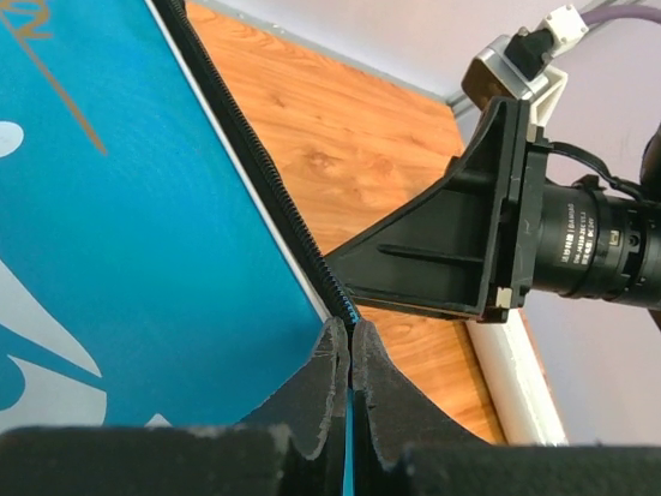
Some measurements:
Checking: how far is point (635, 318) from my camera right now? 715 millimeters
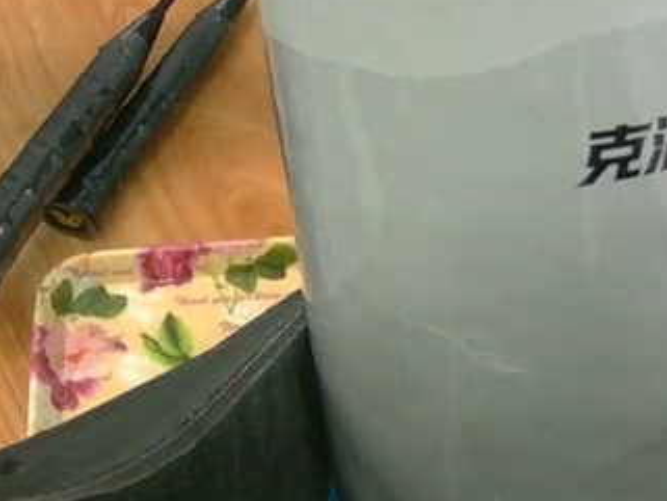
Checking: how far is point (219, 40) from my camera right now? 549 millimeters
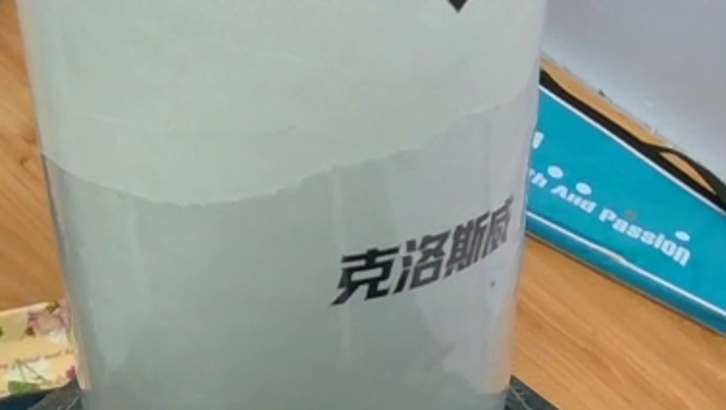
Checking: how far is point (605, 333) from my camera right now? 562 millimeters
